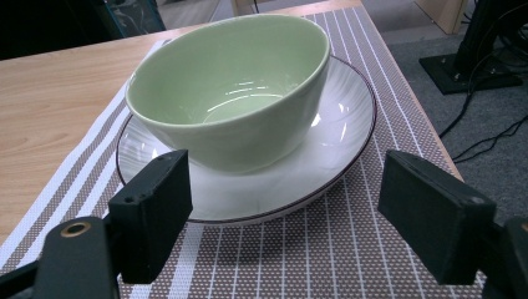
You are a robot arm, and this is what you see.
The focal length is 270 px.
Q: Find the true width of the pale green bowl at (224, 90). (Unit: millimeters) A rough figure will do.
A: 111
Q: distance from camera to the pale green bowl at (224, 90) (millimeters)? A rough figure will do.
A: 220
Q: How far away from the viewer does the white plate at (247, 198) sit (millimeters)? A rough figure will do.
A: 167
